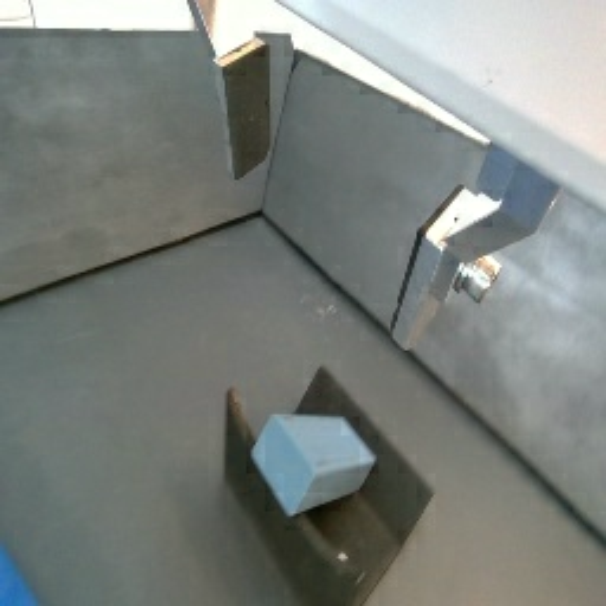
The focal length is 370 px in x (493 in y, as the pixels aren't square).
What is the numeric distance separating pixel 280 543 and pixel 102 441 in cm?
15.9

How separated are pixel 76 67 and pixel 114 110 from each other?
49 mm

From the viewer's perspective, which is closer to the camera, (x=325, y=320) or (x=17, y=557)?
(x=17, y=557)

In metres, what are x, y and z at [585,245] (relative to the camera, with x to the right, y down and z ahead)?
(0.288, -0.045, 0.364)

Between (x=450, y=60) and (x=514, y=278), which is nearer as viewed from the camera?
(x=450, y=60)

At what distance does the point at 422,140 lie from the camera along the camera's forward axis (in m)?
0.469

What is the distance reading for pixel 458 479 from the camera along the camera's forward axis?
32.8 centimetres

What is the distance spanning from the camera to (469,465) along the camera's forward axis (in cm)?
33.9

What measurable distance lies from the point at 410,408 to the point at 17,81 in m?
0.482

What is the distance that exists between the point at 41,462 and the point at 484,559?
34.5cm

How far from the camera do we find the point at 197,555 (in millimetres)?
257

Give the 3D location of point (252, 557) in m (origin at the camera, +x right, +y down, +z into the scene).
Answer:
(-0.031, 0.134, 0.262)

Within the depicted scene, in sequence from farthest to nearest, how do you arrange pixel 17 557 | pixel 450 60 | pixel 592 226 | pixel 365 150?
pixel 365 150, pixel 592 226, pixel 17 557, pixel 450 60

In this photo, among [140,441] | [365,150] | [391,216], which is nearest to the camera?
[140,441]

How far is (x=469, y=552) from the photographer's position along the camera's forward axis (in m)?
0.287

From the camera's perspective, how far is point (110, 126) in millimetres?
438

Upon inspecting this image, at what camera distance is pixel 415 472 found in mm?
281

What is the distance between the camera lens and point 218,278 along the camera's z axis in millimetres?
456

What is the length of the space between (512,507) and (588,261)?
195 mm

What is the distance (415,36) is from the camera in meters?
0.072

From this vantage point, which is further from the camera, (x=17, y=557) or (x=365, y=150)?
(x=365, y=150)

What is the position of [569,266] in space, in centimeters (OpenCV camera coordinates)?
(27.2, -2.9, 36.5)

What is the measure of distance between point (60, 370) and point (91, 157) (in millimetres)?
196
